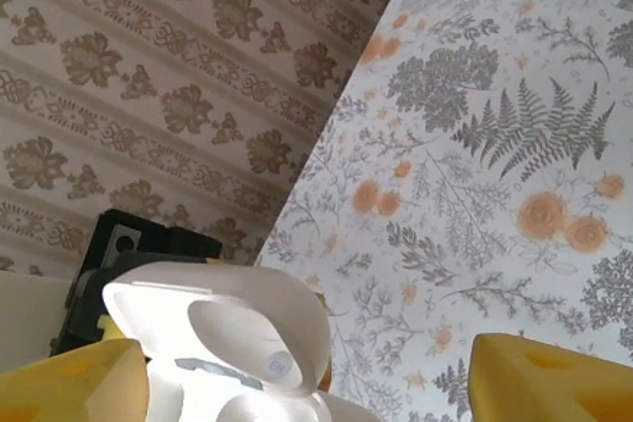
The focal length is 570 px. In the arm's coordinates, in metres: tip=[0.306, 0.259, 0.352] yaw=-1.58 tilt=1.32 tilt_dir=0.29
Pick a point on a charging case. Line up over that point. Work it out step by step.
Charging case: pixel (234, 336)
Going straight down, the gripper lands at: (308, 362)
Gap right in the image: about -0.008 m
Gap up in the image: about 0.004 m
Image right, in the arm's axes = (cos(yaw), sin(yaw)) = (cos(-1.58), sin(-1.58)) = (-0.009, -1.000)
Image up, in the arm's axes = (-sin(yaw), cos(yaw)) = (1.000, -0.009)
Move = gap right * image right + gap up * image up = -0.008 * (-0.009, -1.000) + 0.004 * (1.000, -0.009) = (0.004, 0.008) m
New position = tip + move = (0.306, 0.259) + (0.004, 0.008) = (0.310, 0.267) m
Length of the move = sqrt(0.004^2 + 0.008^2) = 0.009 m
Already lined up (within 0.02 m)? 0.009 < 0.02, so yes
